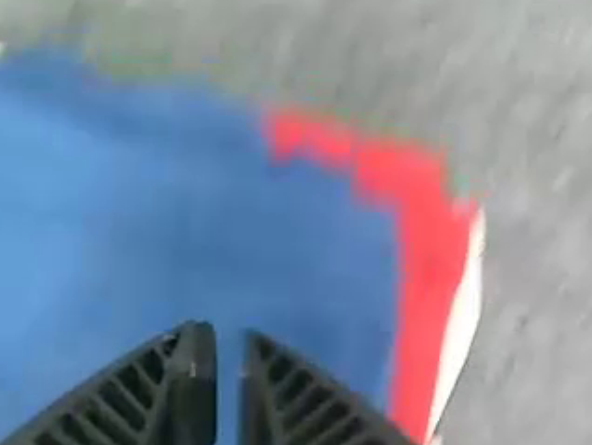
**Question:** Tell me how far into the scene the spot at pixel (168, 382) sits, measured from the camera.
**Answer:** Somewhere near 0.116 meters.

**Question:** Tell me how far into the scene the spot at pixel (174, 408) sits, measured from the camera.
**Answer:** Somewhere near 0.117 meters.

**Question:** Tell me how far into the scene the spot at pixel (71, 30) sits, measured from the camera.
**Answer:** Somewhere near 0.270 meters.

